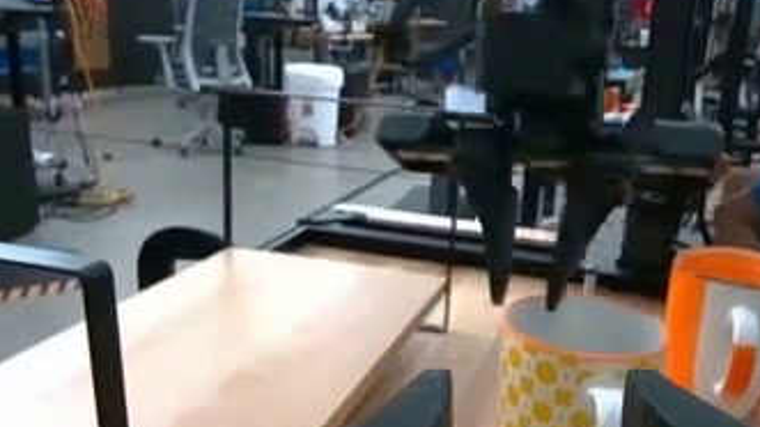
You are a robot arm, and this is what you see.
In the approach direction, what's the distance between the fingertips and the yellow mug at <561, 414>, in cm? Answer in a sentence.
In the pointing direction, the distance still to close between the jaws and the yellow mug at <561, 414> is 22 centimeters.
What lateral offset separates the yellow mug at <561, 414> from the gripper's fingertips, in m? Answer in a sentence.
The lateral move that lines the hand up with the yellow mug at <561, 414> is 0.03 meters to the right.
